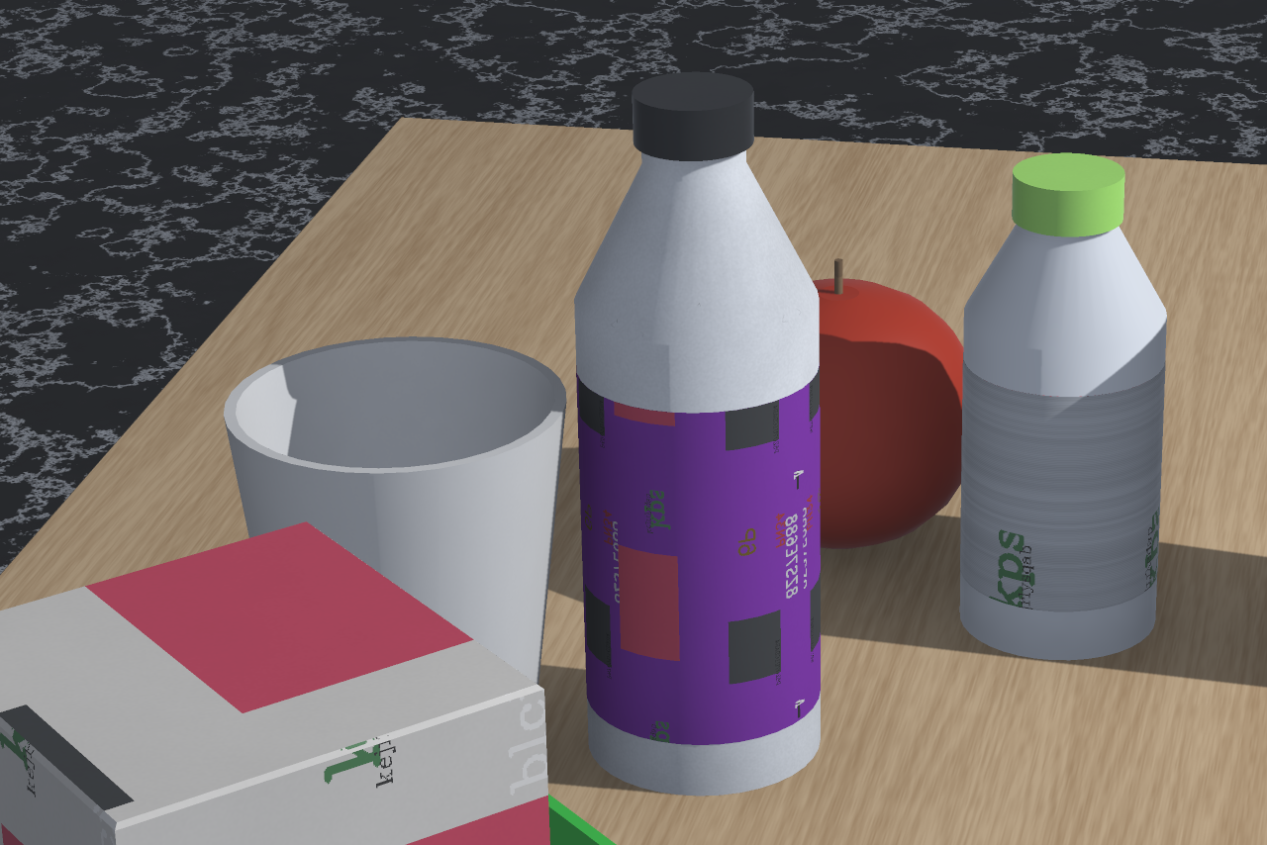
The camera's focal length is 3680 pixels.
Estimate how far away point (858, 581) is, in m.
1.065
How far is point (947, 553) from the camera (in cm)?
108.0
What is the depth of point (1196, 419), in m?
1.165
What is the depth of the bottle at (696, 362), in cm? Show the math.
True span: about 18.7 cm
Opposite edges: (695, 72), (699, 794)
Span in the image = sqrt((699 - 695)^2 + (794 - 72)^2) = 722 px
Depth = focal length * true span / span in the image = 3680 * 18.7 / 722 = 95.3 cm
